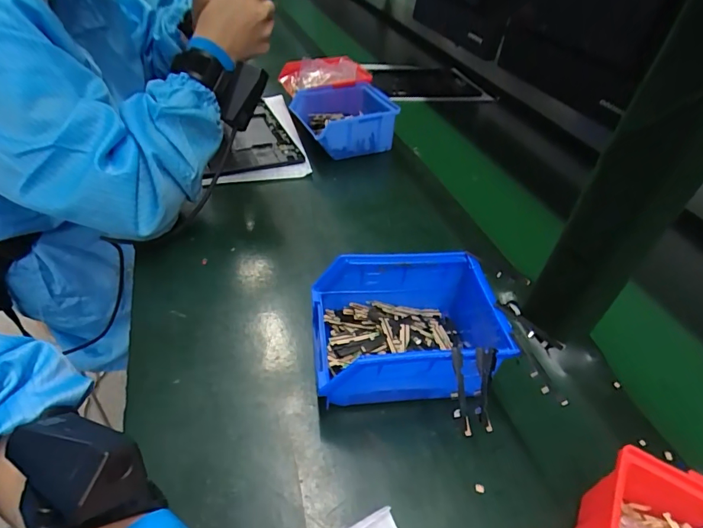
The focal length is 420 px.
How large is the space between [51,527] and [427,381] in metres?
0.230

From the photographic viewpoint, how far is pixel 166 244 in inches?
17.84

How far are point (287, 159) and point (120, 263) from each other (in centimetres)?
27.3

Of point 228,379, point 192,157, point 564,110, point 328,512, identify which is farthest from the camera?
point 564,110

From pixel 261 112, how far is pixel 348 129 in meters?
0.210

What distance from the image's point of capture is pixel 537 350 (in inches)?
14.70

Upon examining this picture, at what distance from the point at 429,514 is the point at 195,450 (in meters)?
0.165

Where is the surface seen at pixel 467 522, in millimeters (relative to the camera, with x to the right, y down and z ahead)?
(76, 169, 273)

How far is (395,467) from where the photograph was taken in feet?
0.963

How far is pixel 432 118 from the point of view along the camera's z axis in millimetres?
881

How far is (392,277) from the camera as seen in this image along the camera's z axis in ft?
1.170

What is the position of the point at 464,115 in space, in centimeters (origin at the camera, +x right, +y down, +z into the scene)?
(24.9, -32.8, 92.7)

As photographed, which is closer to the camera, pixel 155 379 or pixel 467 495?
pixel 467 495

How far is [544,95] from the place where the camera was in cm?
108.8

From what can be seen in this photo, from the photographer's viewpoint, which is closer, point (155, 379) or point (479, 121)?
point (155, 379)

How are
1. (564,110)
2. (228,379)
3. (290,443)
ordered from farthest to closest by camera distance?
1. (564,110)
2. (228,379)
3. (290,443)

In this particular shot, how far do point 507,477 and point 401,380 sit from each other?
0.323 ft

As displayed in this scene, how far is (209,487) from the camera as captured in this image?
278 mm

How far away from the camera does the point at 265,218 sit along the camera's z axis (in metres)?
0.532

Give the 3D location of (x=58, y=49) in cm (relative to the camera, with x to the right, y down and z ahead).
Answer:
(-27.3, -20.0, 39.0)

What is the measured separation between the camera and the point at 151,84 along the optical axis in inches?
16.56

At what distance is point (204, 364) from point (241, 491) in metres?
0.106
